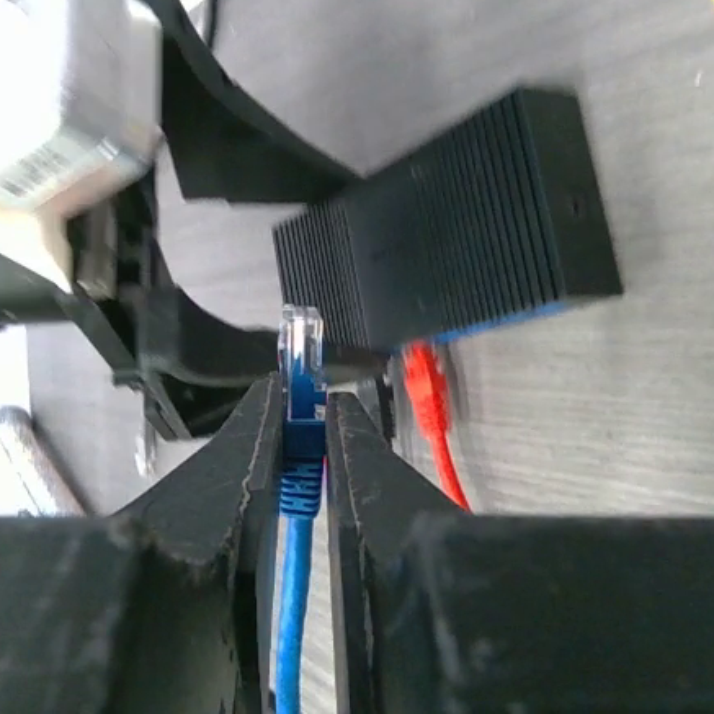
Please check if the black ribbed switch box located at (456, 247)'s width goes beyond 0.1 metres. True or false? false
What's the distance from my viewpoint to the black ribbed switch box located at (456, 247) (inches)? 9.0 inches
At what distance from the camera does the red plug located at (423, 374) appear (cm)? 25.7 centimetres
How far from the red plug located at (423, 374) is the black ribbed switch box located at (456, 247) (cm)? 5.2 centimetres
